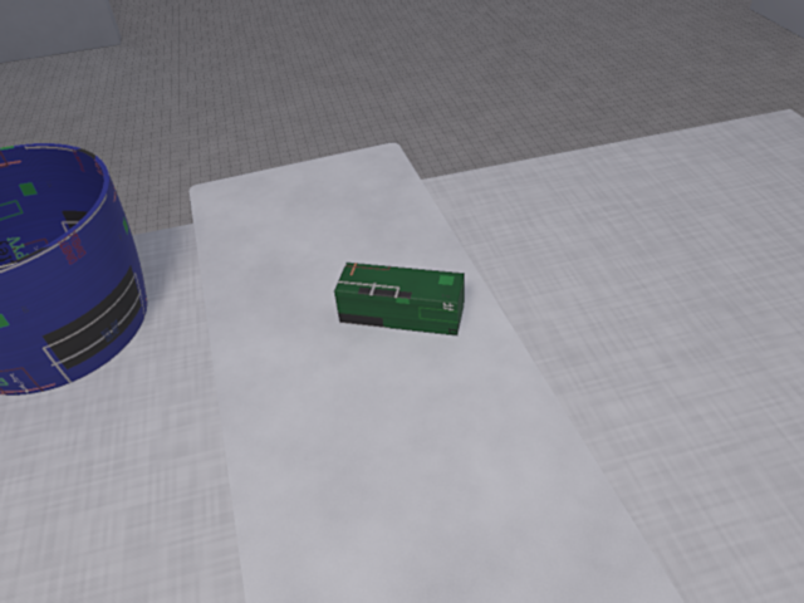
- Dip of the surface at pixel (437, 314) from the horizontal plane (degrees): 90
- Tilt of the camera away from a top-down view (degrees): 47
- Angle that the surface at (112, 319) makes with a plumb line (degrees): 7
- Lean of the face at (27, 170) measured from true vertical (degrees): 1
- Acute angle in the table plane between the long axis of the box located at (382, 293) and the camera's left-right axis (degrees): 12
